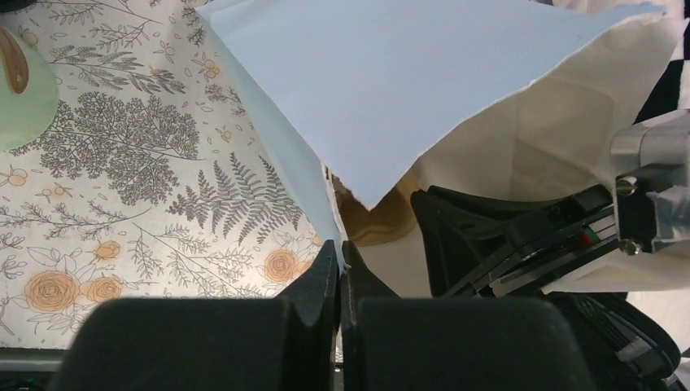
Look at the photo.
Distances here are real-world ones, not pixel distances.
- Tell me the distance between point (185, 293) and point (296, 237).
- Close to 13.3 cm.
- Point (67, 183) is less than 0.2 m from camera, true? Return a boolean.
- false
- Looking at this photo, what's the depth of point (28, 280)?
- It's 31.2 cm away.
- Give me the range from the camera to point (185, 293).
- The depth is 37.0 cm.
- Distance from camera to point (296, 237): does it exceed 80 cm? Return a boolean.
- false
